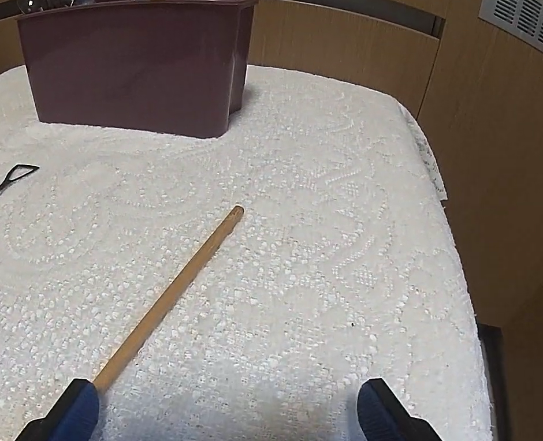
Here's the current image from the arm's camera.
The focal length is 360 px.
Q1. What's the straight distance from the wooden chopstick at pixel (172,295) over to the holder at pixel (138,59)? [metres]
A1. around 0.169 m

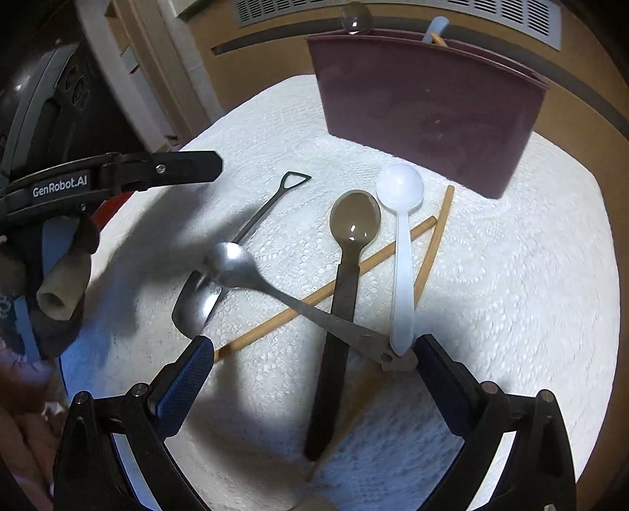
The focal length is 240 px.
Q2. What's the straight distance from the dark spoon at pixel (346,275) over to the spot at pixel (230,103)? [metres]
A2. around 0.690 m

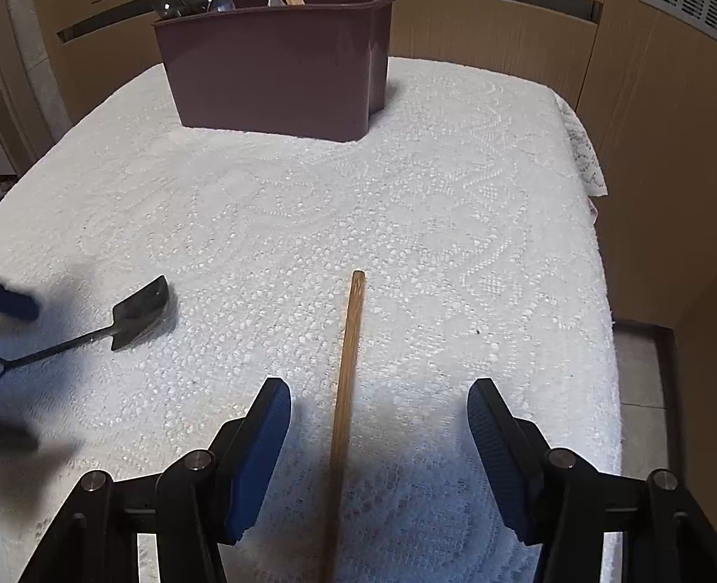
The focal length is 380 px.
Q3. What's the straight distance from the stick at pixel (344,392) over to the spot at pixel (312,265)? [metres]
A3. around 0.069 m

